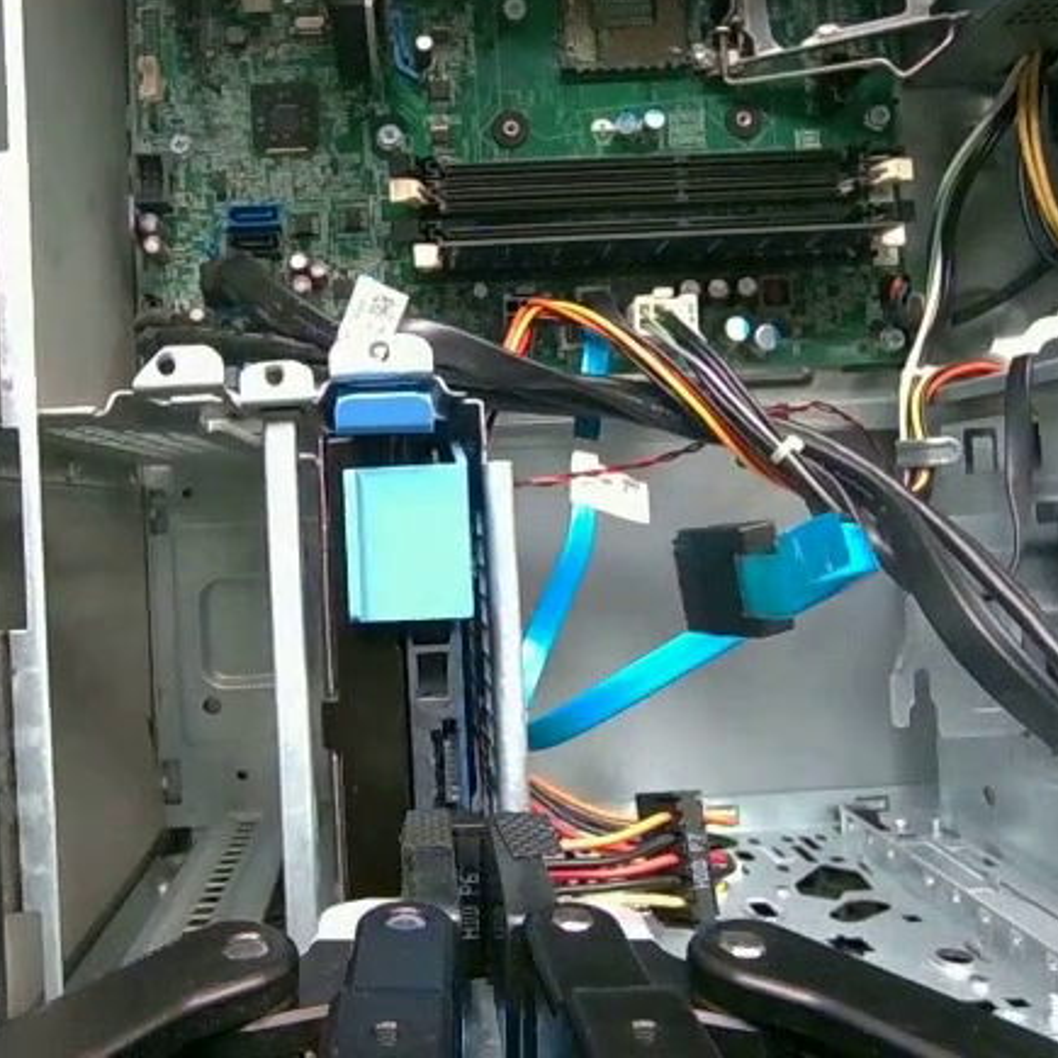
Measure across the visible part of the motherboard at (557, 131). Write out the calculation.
Real size ≈ 24.4 cm
Endpoints: (132, 131), (896, 131)
Apparent size = 896 − 132 = 764 px
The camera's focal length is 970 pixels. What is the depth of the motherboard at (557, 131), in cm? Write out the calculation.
Depth = focal length × real size ÷ apparent size = 970 × 24.4 ÷ 764 = 31.0 cm
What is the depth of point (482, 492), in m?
0.174
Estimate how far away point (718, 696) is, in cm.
32.1
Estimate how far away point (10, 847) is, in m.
0.150
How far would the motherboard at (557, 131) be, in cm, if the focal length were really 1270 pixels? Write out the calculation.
Depth = focal length × real size ÷ apparent size = 1270 × 24.4 ÷ 764 = 40.6 cm
